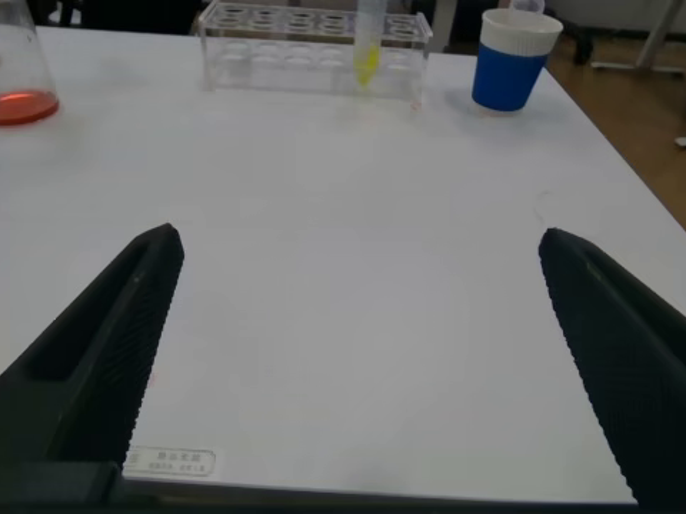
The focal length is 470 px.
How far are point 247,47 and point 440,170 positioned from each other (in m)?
0.307

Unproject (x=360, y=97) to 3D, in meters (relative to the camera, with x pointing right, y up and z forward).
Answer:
(0.019, 0.177, 0.517)

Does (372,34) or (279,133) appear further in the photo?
(372,34)

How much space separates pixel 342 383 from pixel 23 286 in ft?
0.686

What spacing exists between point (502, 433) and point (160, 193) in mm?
294

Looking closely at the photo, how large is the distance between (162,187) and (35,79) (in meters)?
0.176

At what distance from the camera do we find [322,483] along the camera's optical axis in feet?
0.694

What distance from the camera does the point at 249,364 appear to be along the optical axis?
25.5 centimetres

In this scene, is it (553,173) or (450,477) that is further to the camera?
(553,173)

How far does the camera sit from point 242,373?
0.824 ft

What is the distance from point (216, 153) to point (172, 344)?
0.687 ft

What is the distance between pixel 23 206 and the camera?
33.8 centimetres

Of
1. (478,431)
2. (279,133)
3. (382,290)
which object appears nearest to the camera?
(478,431)

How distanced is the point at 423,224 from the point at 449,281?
0.061m

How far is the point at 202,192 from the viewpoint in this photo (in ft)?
1.212

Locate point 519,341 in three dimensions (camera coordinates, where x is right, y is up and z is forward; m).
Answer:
(0.107, -0.052, 0.284)

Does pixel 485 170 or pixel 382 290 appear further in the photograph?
pixel 485 170

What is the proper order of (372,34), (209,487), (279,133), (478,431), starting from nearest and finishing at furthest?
1. (209,487)
2. (478,431)
3. (279,133)
4. (372,34)

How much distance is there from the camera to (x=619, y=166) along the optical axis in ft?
1.464

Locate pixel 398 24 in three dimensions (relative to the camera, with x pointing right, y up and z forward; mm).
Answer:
(61, 262, 526)

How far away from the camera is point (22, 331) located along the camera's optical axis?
0.845 feet

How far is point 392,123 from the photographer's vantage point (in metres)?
0.478

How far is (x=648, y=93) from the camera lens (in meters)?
2.511
